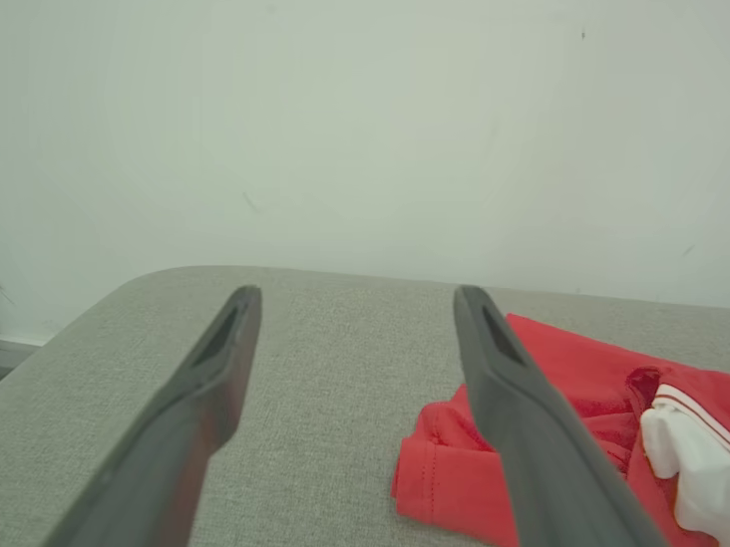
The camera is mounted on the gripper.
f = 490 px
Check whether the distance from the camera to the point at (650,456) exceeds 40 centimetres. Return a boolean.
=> false
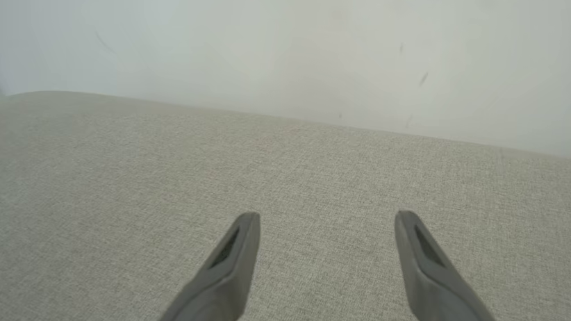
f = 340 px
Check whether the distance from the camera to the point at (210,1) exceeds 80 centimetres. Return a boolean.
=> false
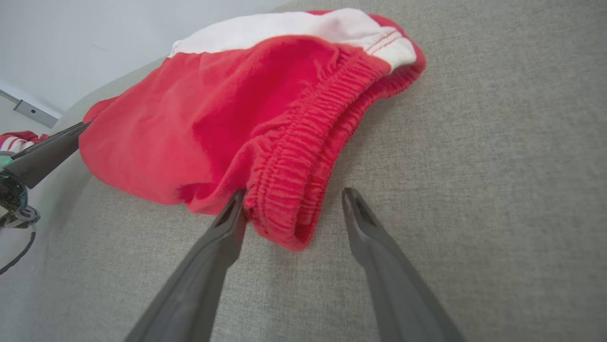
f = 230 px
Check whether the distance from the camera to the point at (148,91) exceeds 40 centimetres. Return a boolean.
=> false
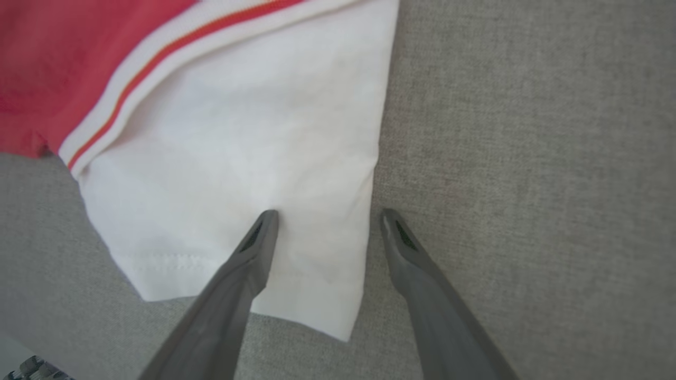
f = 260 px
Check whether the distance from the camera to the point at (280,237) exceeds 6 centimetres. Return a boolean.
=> true
